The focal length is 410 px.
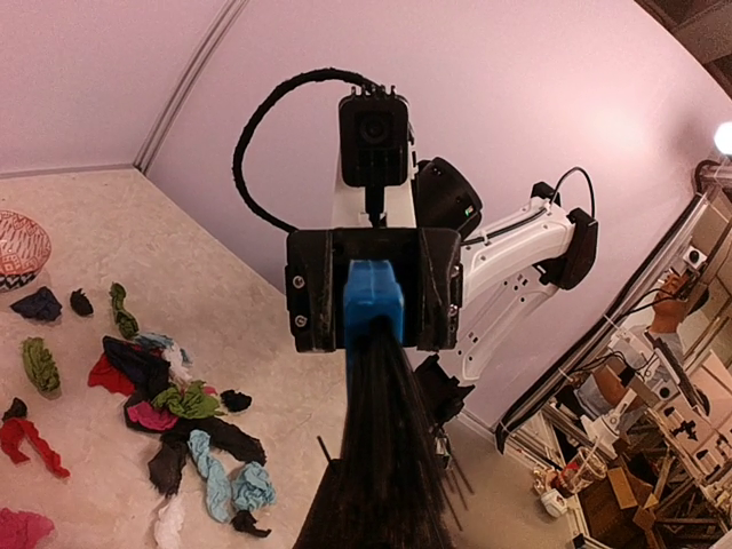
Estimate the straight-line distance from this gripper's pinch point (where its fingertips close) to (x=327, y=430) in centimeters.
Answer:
47.3

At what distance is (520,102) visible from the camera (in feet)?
2.186

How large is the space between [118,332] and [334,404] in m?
0.331

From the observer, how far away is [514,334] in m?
0.777

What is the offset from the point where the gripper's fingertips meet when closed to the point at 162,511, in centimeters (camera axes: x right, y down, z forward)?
(-18.1, 15.7, 18.7)

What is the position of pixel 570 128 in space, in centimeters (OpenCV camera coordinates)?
(37.9, -27.4, 65.8)

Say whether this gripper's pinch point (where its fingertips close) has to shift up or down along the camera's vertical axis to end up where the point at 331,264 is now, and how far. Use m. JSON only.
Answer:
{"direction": "up", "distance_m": 0.056}

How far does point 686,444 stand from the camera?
3.120m

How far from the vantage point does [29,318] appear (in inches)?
13.27

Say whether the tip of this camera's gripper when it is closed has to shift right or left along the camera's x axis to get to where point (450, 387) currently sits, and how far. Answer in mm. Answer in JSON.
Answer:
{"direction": "right", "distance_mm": 115}

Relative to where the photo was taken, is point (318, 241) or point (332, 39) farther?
point (332, 39)

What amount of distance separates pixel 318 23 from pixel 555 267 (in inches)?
25.07

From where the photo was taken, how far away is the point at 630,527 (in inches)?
80.46

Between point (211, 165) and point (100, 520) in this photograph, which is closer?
point (100, 520)

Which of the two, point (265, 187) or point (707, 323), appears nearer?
point (265, 187)

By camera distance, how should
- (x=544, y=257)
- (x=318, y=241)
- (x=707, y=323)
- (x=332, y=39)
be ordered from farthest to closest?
1. (x=707, y=323)
2. (x=332, y=39)
3. (x=544, y=257)
4. (x=318, y=241)

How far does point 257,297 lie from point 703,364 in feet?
14.978

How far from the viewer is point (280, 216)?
0.811 m

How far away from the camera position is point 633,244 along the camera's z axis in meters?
0.681

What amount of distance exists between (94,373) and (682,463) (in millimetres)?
4448

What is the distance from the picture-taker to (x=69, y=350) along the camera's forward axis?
1.154ft

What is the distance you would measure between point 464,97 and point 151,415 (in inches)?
27.62

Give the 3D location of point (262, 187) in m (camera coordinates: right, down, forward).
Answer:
(-0.217, -0.182, 0.803)

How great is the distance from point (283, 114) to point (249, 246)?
0.936 feet

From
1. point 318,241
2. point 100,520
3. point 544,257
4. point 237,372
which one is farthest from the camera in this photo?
point 237,372

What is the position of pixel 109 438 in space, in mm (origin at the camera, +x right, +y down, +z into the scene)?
(-248, 157, 312)

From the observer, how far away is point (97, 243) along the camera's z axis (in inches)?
20.33
